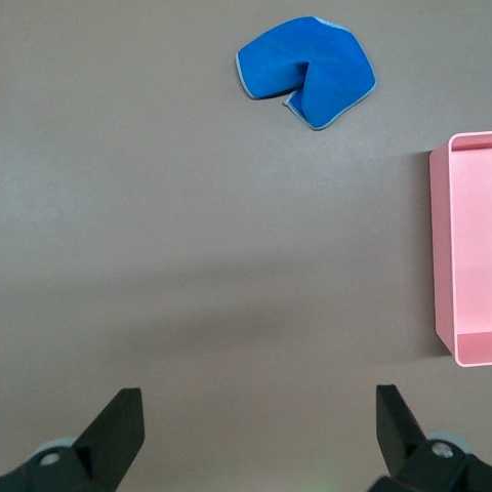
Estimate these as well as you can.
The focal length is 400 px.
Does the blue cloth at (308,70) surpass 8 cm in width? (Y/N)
Y
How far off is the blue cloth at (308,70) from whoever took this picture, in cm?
56.2
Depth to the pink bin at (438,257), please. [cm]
61.2
